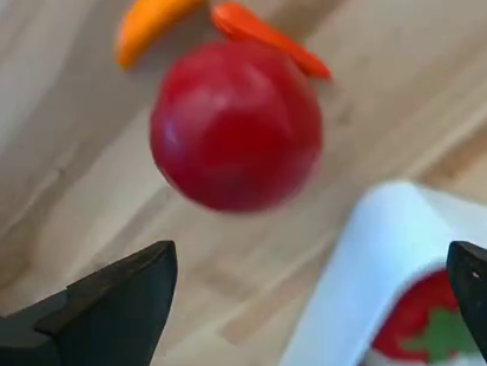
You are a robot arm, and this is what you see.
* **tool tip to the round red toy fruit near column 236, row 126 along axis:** 3 centimetres
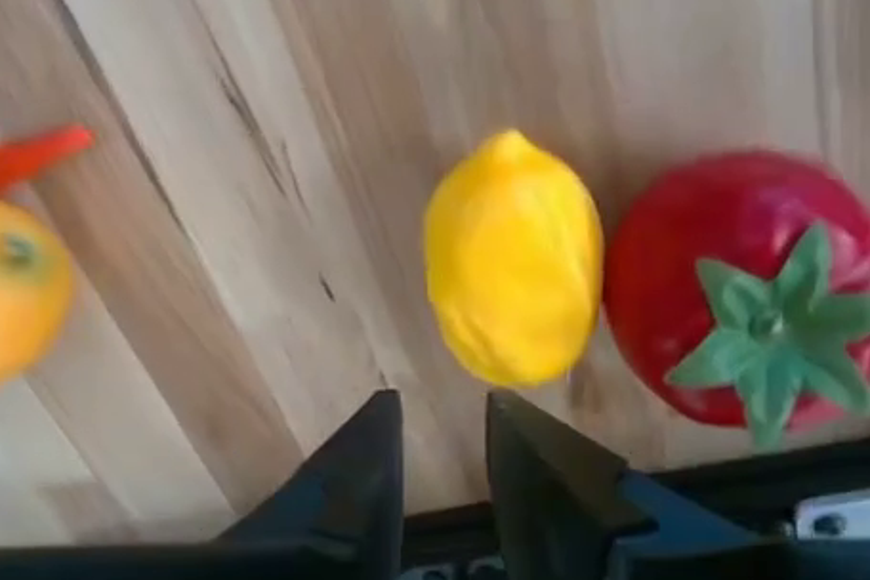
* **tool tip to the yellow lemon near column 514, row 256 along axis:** 5 centimetres
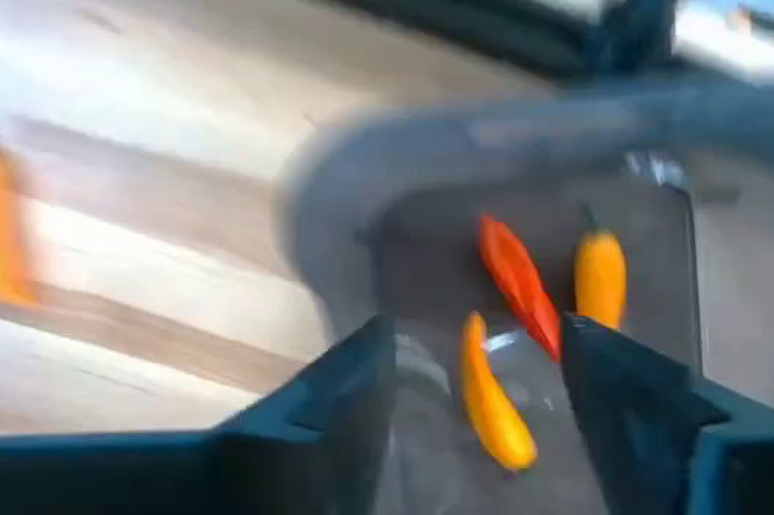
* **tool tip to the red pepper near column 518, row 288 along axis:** 6 centimetres
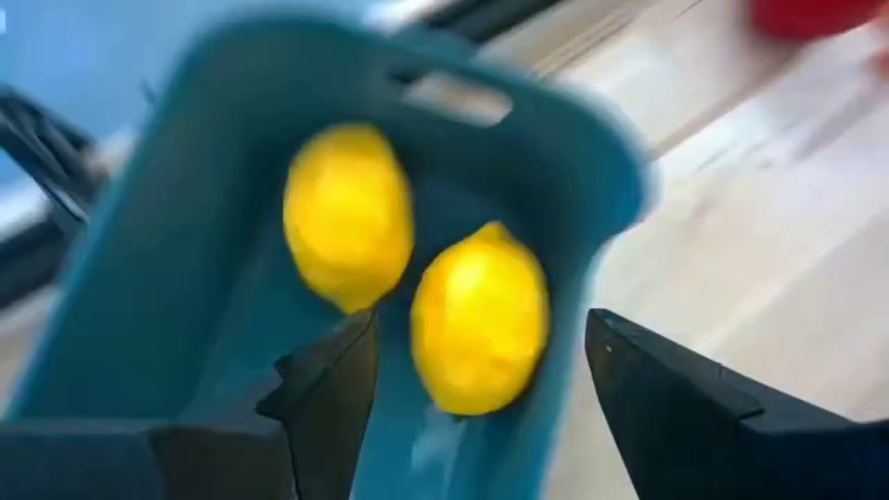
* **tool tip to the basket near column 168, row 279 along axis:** 4 centimetres
